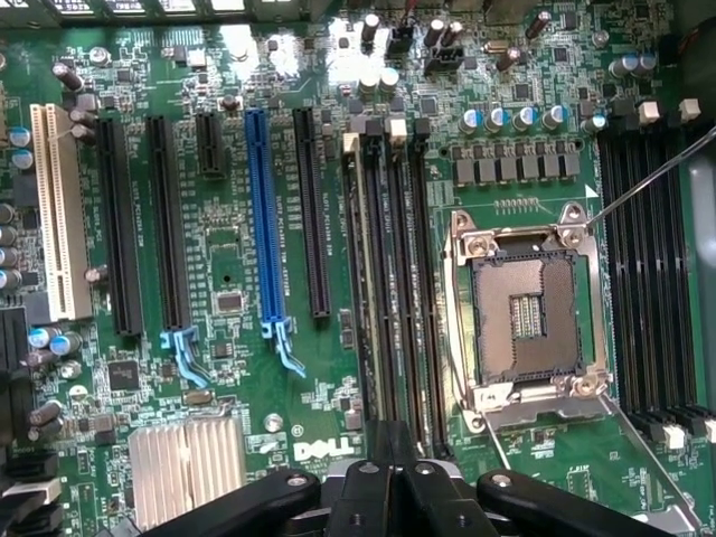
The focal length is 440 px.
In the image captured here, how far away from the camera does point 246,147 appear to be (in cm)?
19.1

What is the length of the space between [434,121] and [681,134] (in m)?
0.119

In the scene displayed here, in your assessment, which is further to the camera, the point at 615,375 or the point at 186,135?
the point at 615,375

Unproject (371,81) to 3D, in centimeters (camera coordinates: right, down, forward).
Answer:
(0.6, -8.4, 19.1)

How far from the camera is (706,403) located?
213 millimetres

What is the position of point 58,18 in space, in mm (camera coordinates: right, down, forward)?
(-124, -106, 181)

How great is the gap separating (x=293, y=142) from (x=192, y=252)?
0.216 feet

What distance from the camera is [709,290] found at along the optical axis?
0.212 metres

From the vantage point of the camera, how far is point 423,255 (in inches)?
7.92

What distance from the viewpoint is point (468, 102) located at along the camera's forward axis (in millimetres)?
204

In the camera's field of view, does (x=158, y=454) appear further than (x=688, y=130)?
No

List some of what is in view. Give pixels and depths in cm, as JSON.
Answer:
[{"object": "ribbed silver heatsink", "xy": [185, 459], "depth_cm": 18.7}, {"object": "ram", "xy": [369, 281], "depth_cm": 19.9}, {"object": "motherboard", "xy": [236, 235], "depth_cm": 19.4}, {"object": "CPU socket", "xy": [526, 314], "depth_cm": 20.6}]

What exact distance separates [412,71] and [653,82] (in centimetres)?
12.1

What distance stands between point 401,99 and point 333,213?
0.200ft

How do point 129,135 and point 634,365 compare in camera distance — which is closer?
point 129,135

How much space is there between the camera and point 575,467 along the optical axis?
209 millimetres

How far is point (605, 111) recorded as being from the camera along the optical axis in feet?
0.693

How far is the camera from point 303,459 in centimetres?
19.6
